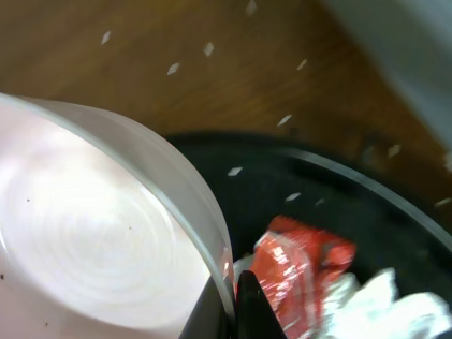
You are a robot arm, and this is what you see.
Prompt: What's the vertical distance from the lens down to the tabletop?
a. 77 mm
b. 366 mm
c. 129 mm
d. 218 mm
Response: d

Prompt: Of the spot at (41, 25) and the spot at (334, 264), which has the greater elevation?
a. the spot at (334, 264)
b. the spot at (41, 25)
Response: a

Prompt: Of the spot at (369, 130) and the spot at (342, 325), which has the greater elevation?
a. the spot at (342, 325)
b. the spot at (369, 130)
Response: a

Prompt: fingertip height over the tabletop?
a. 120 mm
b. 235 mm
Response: a

